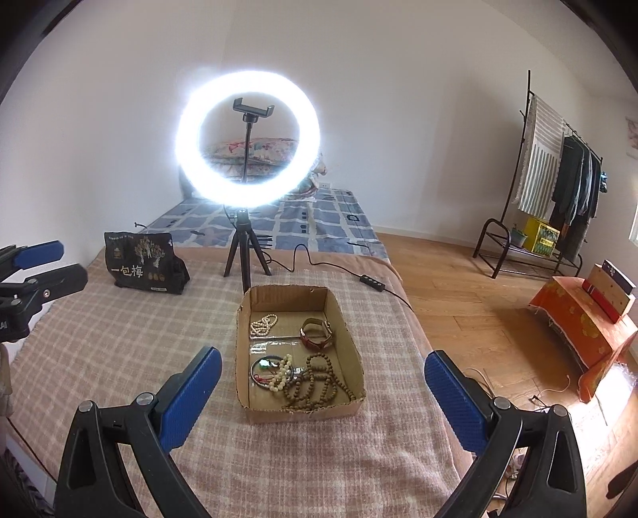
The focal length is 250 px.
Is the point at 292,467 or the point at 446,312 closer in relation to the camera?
the point at 292,467

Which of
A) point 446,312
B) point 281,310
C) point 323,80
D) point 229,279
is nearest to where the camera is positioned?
point 281,310

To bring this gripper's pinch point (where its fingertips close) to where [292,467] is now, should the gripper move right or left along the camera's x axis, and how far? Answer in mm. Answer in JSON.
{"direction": "left", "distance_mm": 38}

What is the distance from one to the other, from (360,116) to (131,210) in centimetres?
149.2

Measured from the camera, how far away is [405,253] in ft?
5.401

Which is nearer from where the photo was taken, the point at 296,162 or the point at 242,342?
the point at 242,342

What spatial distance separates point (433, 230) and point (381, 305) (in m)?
1.619

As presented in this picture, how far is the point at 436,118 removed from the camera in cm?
138.1

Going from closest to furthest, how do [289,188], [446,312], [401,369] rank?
[401,369], [289,188], [446,312]

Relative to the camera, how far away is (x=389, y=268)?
29.34 inches

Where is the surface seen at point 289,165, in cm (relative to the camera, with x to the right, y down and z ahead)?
(-5.9, -20.7, 42.4)

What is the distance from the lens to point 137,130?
2.079 feet

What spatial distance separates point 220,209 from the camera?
1069 millimetres

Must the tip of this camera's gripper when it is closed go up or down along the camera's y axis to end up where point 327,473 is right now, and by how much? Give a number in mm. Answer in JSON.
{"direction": "down", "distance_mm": 220}

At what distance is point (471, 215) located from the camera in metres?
1.788

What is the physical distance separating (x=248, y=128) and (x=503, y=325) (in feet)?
4.666

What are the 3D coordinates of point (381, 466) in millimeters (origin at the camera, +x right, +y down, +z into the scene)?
(82, 257, 251)

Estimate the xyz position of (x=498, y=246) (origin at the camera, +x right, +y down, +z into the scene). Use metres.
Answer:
(1.641, -0.276, 1.828)

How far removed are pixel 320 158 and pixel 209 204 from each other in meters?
0.624

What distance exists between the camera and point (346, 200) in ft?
4.677

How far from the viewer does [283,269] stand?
65.2 cm

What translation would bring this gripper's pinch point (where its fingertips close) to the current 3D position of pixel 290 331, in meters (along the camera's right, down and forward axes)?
(-0.059, 0.068, 0.327)

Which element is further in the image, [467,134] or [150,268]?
[467,134]

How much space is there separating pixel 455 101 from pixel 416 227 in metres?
1.114

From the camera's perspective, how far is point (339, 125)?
1.454 meters

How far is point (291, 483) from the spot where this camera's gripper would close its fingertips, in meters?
0.250

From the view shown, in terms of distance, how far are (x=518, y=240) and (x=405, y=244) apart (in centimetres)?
97.6
